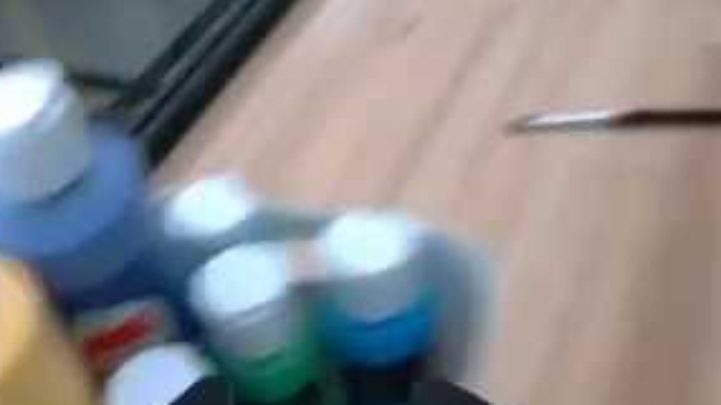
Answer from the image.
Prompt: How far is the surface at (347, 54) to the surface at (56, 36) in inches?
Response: 80.6

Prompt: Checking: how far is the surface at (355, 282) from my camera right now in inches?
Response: 8.9

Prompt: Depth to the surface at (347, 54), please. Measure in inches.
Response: 19.5

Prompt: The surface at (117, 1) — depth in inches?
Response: 95.1

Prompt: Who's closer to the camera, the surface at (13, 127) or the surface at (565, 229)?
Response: surface at (13, 127)

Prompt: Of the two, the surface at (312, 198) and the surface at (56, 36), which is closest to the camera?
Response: surface at (312, 198)

